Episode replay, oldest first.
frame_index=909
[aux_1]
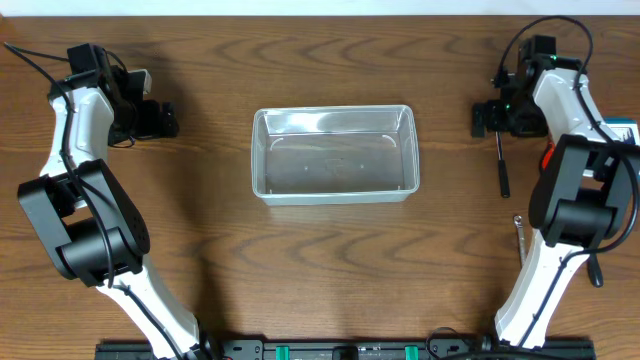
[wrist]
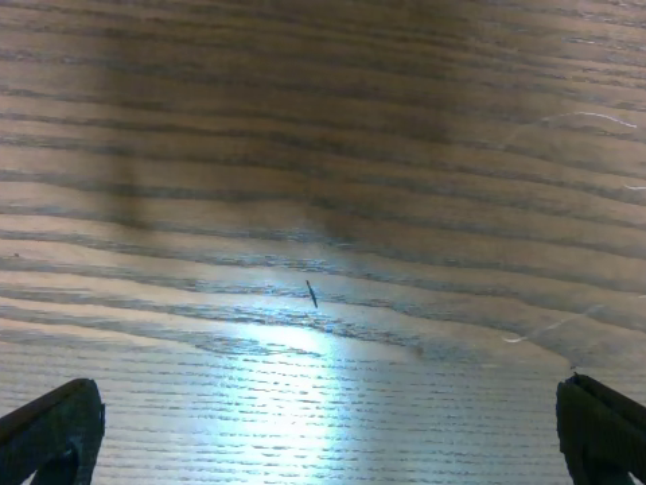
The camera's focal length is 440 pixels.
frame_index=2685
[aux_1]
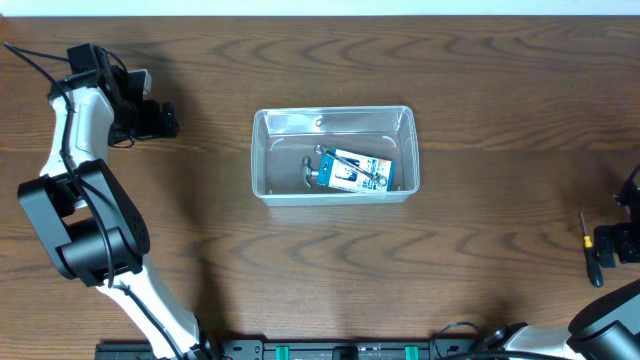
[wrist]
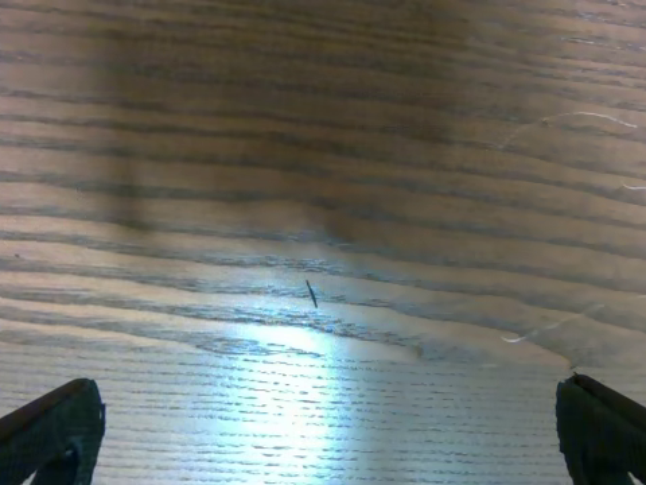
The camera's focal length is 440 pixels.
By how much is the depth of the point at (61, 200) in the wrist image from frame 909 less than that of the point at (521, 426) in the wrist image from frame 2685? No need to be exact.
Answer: 2 cm.
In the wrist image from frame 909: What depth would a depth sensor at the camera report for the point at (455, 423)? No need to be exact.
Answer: 17 cm.
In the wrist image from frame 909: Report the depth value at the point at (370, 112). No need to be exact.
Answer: 14 cm.
